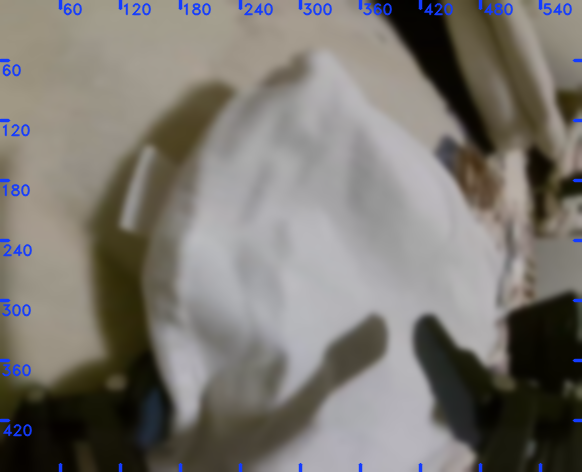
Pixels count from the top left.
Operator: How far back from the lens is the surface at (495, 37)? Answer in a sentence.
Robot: The surface at (495, 37) has a depth from the camera of 17.2 cm.
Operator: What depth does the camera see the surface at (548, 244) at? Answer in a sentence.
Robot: The distance between the lens and the surface at (548, 244) is 186.1 cm.
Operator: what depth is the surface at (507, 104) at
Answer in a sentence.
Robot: The image puts the surface at (507, 104) at a depth of 22.3 cm.
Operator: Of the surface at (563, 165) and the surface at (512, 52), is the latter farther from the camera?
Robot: No.
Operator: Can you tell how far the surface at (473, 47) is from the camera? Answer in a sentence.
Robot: Measured from the camera, the surface at (473, 47) is 18.8 cm away.
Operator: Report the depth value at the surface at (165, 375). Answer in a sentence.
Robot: Relative to the camera, the surface at (165, 375) sits at a depth of 8.0 cm.
